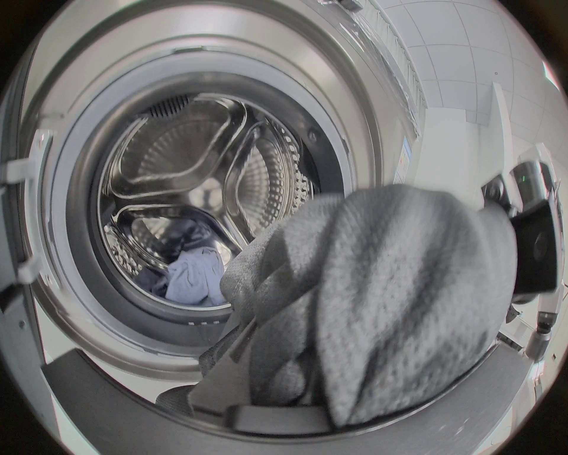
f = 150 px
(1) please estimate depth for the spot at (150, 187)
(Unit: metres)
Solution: approx. 0.287 m
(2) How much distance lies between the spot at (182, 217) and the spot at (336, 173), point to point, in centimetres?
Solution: approx. 37.7 cm
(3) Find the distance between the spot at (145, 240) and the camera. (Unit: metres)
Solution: approx. 0.333 m
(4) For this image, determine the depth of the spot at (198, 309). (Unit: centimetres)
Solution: approx. 21.3 cm
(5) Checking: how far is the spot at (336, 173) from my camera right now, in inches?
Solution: approx. 6.6 in
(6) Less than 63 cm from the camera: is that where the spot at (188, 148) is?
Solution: yes
